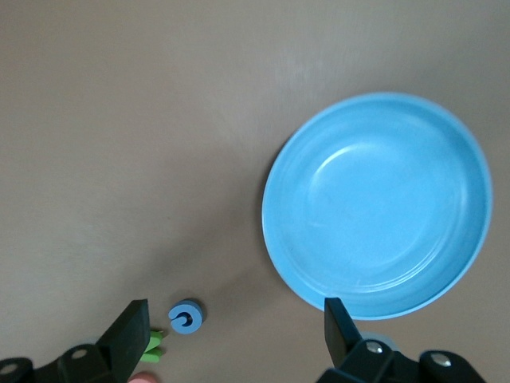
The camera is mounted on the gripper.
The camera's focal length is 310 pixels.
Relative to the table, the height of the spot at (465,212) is 1.5 centimeters.
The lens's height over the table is 27.7 centimeters.
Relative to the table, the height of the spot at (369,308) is 1.7 centimeters.
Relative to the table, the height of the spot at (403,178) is 0.0 centimeters.
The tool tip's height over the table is 12.5 centimeters.
